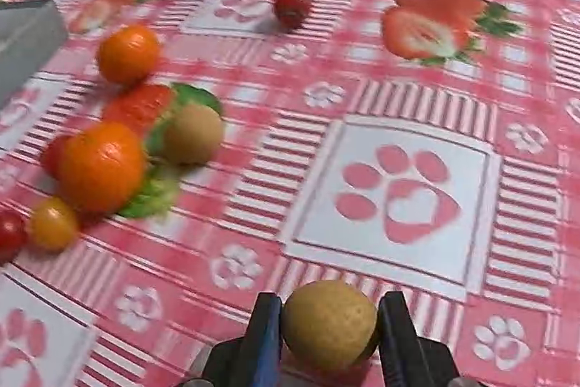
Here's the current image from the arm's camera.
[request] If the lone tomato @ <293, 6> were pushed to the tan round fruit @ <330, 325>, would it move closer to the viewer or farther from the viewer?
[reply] Closer.
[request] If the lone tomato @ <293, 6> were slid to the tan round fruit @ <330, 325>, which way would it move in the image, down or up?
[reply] Down.
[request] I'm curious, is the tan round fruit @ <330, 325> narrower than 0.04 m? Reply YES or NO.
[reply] YES.
